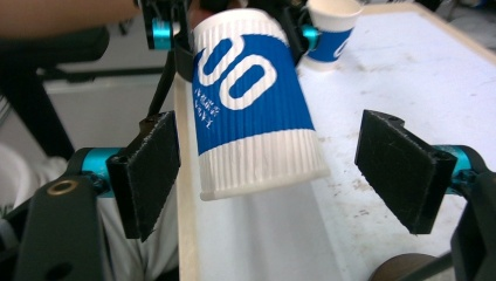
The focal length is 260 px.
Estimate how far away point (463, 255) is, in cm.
6.5
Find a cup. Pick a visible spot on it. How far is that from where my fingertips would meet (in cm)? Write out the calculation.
Where the fingertips would meet: pixel (267, 154), depth ≈ 11.2 cm
Cup: pixel (261, 153), depth ≈ 10.5 cm
Forward = object depth − fingertip depth = 10.5 − 11.2 = -0.7 cm
Right of the fingertips ≈ -0.3 cm
Down from the fingertips ≈ -0.1 cm
Distance = √(forward² + right² + down²) = √((-0.7)² + (-0.3)² + (-0.1)²) = 0.8 cm
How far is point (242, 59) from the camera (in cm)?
11.9
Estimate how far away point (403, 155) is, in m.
0.085
